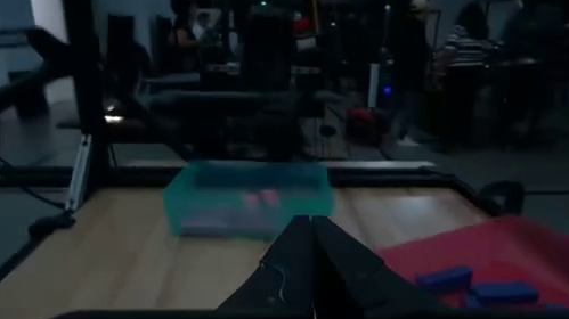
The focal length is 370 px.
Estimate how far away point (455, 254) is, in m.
0.461
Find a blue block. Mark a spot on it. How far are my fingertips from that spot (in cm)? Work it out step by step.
Where the fingertips would meet: at (311, 231), depth ≈ 10.9 cm
Blue block: at (494, 293), depth ≈ 41.5 cm
Ahead = object depth - fingertip depth = 41.5 - 10.9 = 30.6 cm
Right of the fingertips ≈ 23.6 cm
Down from the fingertips ≈ 12.3 cm
Straight-line distance = sqrt(ahead^2 + right^2 + down^2) = sqrt(30.6^2 + 23.6^2 + 12.3^2) = 40.6 cm
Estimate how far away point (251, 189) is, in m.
0.730
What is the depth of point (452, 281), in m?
0.430
